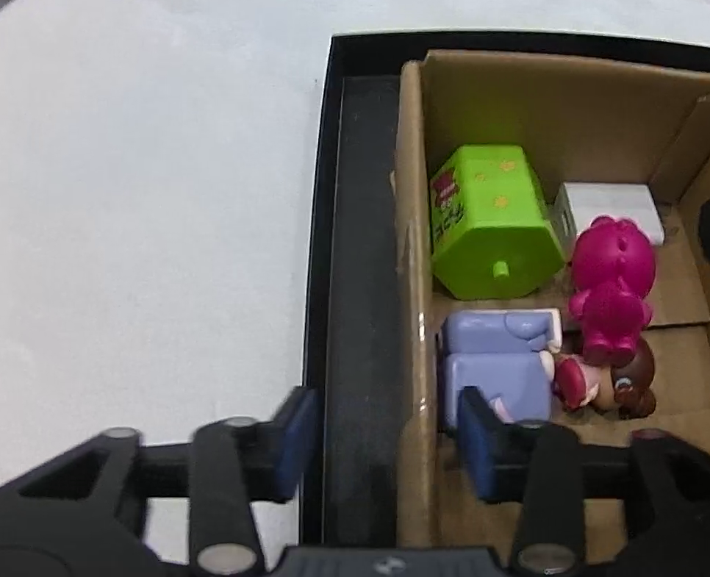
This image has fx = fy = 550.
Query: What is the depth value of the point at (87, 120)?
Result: 340mm
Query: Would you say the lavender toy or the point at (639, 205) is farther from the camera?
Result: the point at (639, 205)
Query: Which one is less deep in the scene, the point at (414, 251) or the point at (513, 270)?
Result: the point at (414, 251)
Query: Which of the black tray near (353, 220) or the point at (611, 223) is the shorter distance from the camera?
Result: the point at (611, 223)
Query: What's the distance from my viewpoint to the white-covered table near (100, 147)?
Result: 327mm
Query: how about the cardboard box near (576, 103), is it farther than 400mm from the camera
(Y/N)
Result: N
